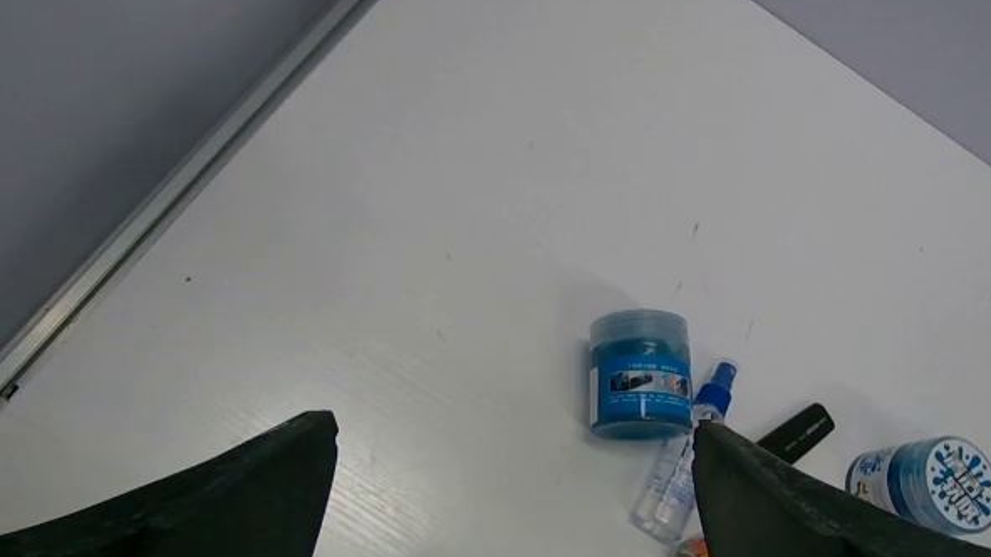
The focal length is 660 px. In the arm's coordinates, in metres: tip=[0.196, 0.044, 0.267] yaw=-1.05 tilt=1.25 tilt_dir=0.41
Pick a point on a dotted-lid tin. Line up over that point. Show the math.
Dotted-lid tin: at (933, 482)
Where the gripper would land: (395, 530)
Gap right in the image ≈ 0.324 m
Gap up in the image ≈ 0.032 m
Image right, in the arm's axes = (cos(yaw), sin(yaw)) = (cos(-1.05), sin(-1.05)) = (0.498, -0.867)
Image up, in the arm's axes = (-sin(yaw), cos(yaw)) = (0.867, 0.498)
Move = gap right × image right + gap up × image up = 0.324 × (0.498, -0.867) + 0.032 × (0.867, 0.498) = (0.189, -0.265) m
New position = tip + move = (0.196, 0.044) + (0.189, -0.265) = (0.385, -0.221) m
Distance to move = √(0.189² + (-0.265)²) = 0.325 m
Already lined up (within 0.02 m)? 0.325 ≥ 0.02, so no
